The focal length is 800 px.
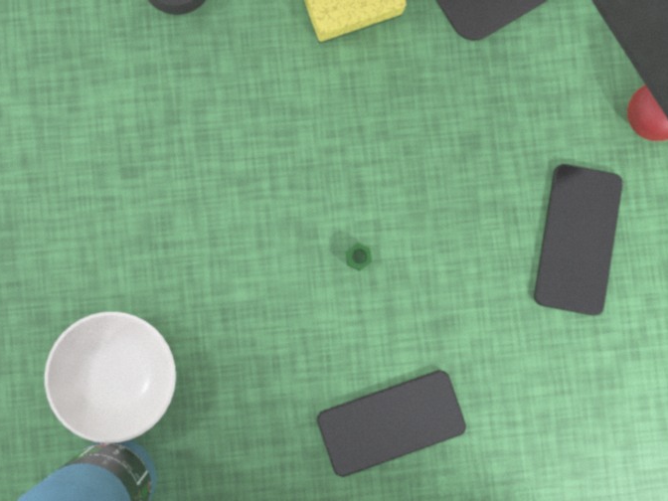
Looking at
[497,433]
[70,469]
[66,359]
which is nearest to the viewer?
[70,469]

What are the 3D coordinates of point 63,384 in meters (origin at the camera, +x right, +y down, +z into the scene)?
(-0.280, 0.138, 0.816)

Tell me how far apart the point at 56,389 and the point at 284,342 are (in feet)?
0.79

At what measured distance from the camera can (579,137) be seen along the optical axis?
91.1 centimetres

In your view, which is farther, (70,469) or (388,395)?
(388,395)

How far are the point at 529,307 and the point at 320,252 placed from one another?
23.7 cm

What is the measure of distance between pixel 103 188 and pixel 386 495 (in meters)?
0.45

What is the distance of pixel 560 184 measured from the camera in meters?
0.90

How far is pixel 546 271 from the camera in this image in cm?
88.6

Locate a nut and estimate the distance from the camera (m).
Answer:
(364, 250), 0.866 m

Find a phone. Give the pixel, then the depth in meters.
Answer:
(391,422), 0.857 meters

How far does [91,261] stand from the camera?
0.85m

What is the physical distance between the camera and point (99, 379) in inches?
32.99

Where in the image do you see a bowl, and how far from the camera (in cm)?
(109, 377), 83.9 cm

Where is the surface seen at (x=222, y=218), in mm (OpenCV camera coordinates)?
(-122, -35, 868)

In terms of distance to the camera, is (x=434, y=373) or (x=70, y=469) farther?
(x=434, y=373)

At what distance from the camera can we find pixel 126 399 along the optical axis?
839 millimetres

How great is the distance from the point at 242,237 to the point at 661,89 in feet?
1.45

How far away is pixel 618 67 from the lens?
3.026 feet

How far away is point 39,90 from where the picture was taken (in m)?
0.86
